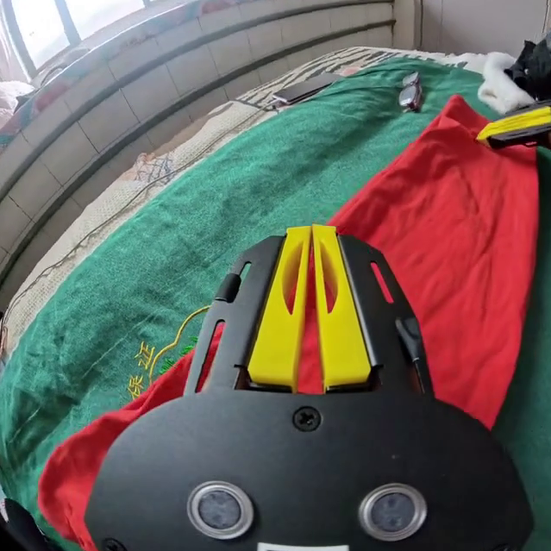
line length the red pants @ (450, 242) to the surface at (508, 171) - 159 millimetres
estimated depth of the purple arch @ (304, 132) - Not in view
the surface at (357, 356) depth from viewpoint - 69 millimetres
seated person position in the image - Not in the image
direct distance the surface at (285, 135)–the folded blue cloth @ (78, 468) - Folded blue cloth not visible
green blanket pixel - (183, 242)
